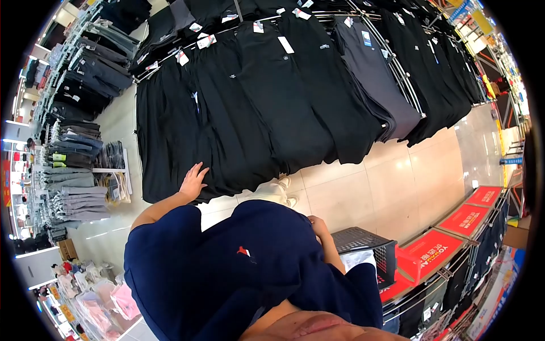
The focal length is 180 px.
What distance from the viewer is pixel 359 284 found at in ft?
0.879

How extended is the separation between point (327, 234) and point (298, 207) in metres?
0.832

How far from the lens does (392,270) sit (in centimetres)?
81.8

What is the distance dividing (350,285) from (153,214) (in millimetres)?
475

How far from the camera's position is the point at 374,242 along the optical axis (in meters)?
0.938

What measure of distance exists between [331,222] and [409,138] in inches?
39.27

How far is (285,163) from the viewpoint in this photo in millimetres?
657

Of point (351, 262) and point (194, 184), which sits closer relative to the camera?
point (194, 184)

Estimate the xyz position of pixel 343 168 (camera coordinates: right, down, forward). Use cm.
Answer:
(64.1, -2.2, 144.9)

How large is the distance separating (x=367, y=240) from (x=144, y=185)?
139.1 centimetres

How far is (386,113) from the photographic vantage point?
2.170 feet

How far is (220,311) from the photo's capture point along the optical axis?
0.136 metres

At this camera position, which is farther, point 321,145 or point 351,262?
point 351,262

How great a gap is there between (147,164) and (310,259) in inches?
32.24

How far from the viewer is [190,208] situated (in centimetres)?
32.3

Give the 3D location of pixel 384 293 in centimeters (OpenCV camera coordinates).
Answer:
(86.7, 92.8, 85.5)

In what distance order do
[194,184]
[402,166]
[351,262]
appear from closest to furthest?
[194,184], [351,262], [402,166]

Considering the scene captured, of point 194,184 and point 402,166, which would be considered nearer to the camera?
point 194,184

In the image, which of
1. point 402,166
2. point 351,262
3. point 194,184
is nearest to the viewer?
point 194,184

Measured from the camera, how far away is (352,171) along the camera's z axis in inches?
56.89

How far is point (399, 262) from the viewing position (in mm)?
775

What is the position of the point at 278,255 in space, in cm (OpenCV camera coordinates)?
(1.4, 15.4, 29.3)

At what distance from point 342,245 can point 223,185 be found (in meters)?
0.927
